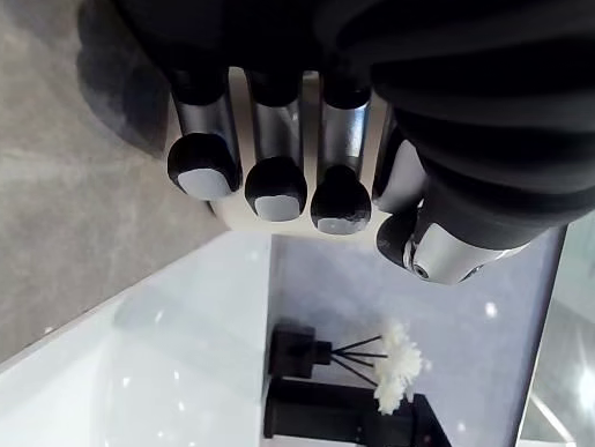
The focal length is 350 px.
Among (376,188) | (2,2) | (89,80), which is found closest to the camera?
(2,2)

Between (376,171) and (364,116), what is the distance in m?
0.016

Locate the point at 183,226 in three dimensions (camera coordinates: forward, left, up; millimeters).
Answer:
(153, 49, -2)

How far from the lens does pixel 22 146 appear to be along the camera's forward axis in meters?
0.067

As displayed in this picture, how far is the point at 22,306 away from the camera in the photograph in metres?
0.076

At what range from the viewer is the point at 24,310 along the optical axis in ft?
0.252

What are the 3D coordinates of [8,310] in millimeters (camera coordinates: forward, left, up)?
(73, 60, -18)

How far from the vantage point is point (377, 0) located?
0.160ft

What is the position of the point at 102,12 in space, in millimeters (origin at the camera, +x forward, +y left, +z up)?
(79, 42, 46)

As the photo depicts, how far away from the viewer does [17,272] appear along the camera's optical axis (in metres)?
0.073

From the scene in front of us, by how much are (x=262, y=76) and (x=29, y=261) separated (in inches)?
2.59

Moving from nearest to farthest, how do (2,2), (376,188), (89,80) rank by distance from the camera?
(2,2)
(89,80)
(376,188)

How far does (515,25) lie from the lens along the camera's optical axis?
0.131 feet

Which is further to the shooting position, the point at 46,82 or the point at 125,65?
the point at 125,65

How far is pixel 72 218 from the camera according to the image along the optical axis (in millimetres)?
85

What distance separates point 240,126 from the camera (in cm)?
12.2

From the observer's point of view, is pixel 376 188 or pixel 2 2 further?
pixel 376 188

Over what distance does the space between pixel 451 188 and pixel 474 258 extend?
0.025 metres

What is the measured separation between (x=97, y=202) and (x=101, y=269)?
0.021 meters

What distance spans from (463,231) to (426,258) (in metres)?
0.020

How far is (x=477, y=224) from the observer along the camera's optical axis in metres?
0.064

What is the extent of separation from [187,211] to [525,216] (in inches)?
5.11
